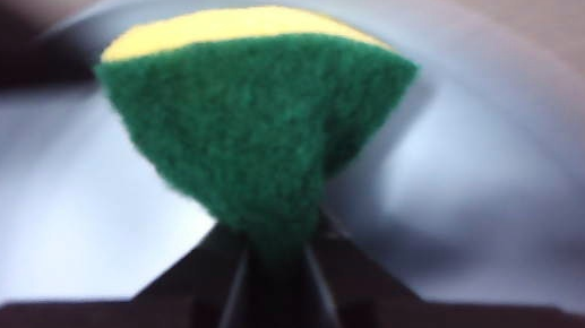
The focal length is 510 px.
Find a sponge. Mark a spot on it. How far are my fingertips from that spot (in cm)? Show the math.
Where the fingertips would meet: pixel (273, 201), depth ≈ 13.4 cm
Sponge: pixel (248, 104), depth ≈ 10.4 cm
Forward = object depth - fingertip depth = 10.4 - 13.4 = -3.0 cm
Right of the fingertips ≈ -0.5 cm
Down from the fingertips ≈ -2.6 cm
Straight-line distance = sqrt(forward^2 + right^2 + down^2) = sqrt((-3.0)^2 + (-0.5)^2 + (-2.6)^2) = 4.0 cm
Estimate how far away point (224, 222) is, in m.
0.109
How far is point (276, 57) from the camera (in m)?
0.106
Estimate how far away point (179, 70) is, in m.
0.106
